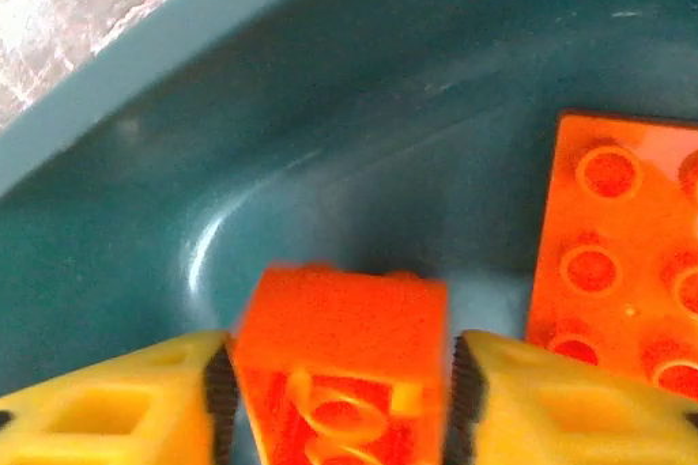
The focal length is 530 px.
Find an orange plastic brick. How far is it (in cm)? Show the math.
Position in the image: (338, 329)
Edge pixels: (238, 375), (445, 375)
Apparent size = 445 - 238 = 207 px
True size: about 3.3 cm
Distance = focal length * true size / apparent size = 530 * 3.3 / 207 = 8.4 cm
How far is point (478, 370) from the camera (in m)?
0.080
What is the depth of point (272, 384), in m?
0.088
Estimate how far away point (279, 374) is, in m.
0.088
